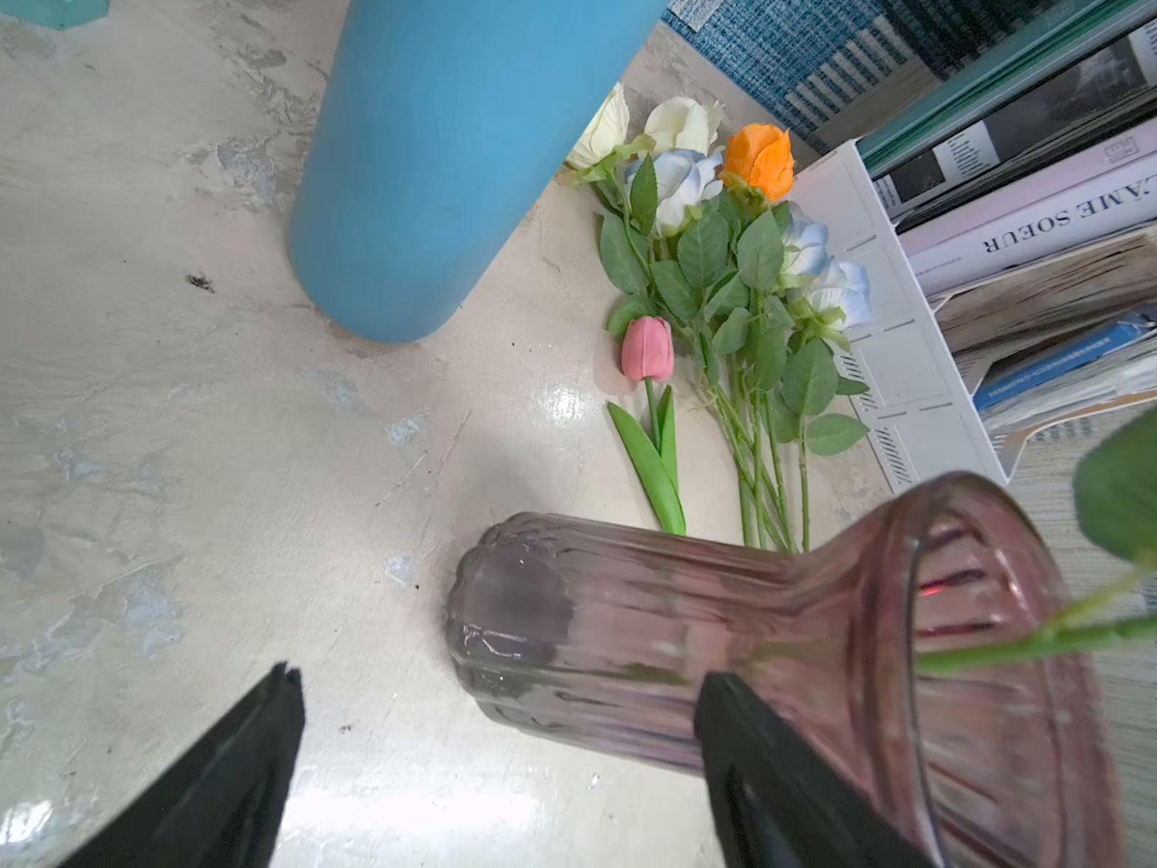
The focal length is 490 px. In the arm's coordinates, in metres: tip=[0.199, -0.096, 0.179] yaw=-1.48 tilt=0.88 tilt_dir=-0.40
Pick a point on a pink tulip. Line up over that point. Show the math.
Pink tulip: pixel (646, 346)
Where the gripper would land: (335, 621)
Error right in the image ≈ 0.186 m
Error up in the image ≈ 0.162 m
Image right, in the arm's axes = (cos(yaw), sin(yaw)) = (cos(-1.48), sin(-1.48)) = (0.091, -0.996)
Image up, in the arm's axes = (-sin(yaw), cos(yaw)) = (0.996, 0.091)
Move = error right · image right + error up · image up = 0.186 · (0.091, -0.996) + 0.162 · (0.996, 0.091) = (0.178, -0.171) m
New position = tip + move = (0.199, -0.096) + (0.178, -0.171) = (0.377, -0.267) m
Distance to move = √(0.178² + (-0.171)²) = 0.247 m
Lined up already (within 0.02 m)? 0.247 ≥ 0.02, so no
